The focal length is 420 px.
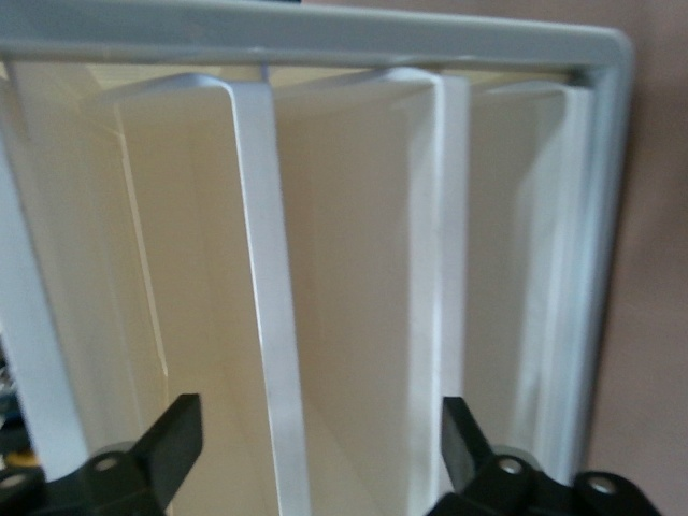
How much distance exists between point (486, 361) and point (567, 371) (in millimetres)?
51

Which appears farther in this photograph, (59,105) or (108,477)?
(59,105)

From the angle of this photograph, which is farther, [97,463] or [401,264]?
[401,264]

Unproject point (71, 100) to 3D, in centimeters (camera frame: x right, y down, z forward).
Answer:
(-9.9, -5.8, 14.9)

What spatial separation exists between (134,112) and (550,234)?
0.198 m

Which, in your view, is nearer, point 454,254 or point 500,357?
point 454,254

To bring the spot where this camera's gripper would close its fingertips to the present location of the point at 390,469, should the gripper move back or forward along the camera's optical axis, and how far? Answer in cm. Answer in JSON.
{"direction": "forward", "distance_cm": 7.6}

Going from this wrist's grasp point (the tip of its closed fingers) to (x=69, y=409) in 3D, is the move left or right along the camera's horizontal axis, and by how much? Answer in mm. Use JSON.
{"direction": "left", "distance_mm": 66}

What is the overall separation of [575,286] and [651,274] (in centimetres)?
3.0

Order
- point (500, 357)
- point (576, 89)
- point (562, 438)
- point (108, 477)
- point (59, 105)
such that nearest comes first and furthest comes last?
point (108, 477) < point (59, 105) < point (576, 89) < point (562, 438) < point (500, 357)

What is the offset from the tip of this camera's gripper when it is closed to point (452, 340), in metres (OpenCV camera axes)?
(0.052, -0.032, 0.000)

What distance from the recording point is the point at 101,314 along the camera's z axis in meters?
0.148

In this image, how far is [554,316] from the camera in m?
0.199

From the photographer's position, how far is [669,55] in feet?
0.536

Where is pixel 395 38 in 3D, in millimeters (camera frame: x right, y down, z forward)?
(14, -68, 125)

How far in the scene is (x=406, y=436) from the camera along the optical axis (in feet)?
0.682

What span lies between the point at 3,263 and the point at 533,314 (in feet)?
0.694

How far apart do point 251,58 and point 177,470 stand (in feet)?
0.415

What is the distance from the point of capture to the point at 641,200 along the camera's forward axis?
17.9 cm

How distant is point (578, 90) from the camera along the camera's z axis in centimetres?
16.6

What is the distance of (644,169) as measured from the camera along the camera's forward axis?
0.176 meters

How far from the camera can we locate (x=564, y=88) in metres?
0.167

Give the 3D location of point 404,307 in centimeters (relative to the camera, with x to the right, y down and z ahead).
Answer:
(2.6, 2.1, 19.0)

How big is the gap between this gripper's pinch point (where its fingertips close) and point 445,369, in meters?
0.054

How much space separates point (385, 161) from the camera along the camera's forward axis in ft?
0.634

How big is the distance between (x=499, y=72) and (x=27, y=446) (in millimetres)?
266

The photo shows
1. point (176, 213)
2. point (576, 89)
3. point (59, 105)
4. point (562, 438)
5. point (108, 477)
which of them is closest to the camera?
point (108, 477)
